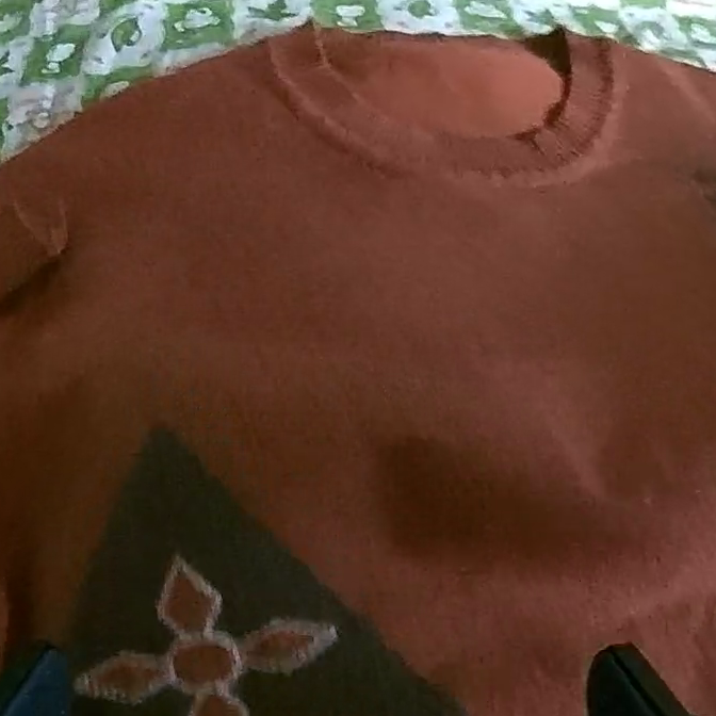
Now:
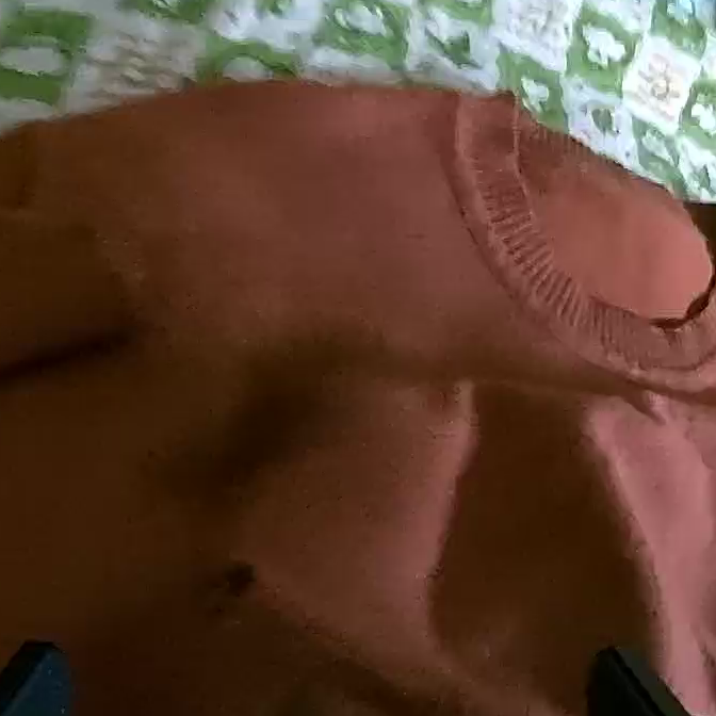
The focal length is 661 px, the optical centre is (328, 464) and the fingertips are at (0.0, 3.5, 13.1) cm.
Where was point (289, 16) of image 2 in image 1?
[139, 42]
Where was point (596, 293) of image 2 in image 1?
[438, 132]
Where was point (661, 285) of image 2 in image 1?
[503, 107]
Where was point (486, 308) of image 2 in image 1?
[338, 174]
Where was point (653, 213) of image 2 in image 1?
[472, 56]
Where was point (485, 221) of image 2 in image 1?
[318, 115]
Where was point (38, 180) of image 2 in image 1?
out of view
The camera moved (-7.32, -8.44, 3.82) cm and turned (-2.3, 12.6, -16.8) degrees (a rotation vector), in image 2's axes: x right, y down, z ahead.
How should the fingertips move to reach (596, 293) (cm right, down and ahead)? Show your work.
Match in image 1: (438, 132)
Lens distortion: significant, but it mostly cancels in the depth
Without the rotation = (438, 132) rotated by (2.3, -12.6, 16.8) degrees = (389, 133)
Shift in x = 389 - 596 = -207 px
Pixels from centre = 389 - 328 = 61 px
Depth = (focal length * move right - pixels from centre * move ahead) / shift = (661 * (-7.32) - 61 * 3.82) / (-207) = (-4838.52 - 233.02) / (-207) = -5071.54 / (-207) = 24.5 cm
Right of the camera ≈ 10.8 cm
Down from the camera ≈ -6.9 cm
Offset = (right, down, depth) - fingertips = (10.8, -6.9, 24.5) - (0.0, 3.5, 13.1) = (10.8, -10.4, 11.4) cm
Between the fingers? no
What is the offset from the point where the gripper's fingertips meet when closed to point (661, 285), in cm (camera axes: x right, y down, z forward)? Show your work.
Match in image 1: (503, 107)
Lens distortion: significant, but it mostly cancels in the depth
Without the rotation = (503, 107) rotated by (2.3, -12.6, 16.8) degrees = (453, 135)
Shift in x = 453 - 661 = -208 px
Pixels from centre = 453 - 328 = 125 px
Depth = (focal length * move right - pixels from centre * move ahead) / shift = (661 * (-7.32) - 125 * 3.82) / (-208) = (-4838.52 - 477.5) / (-208) = -5316.02 / (-208) = 25.6 cm
Right of the camera ≈ 14.6 cm
Down from the camera ≈ -7.9 cm
Offset = (right, down, depth) - fingertips = (14.6, -7.9, 25.6) - (0.0, 3.5, 13.1) = (14.6, -11.4, 12.5) cm
Between the fingers? no
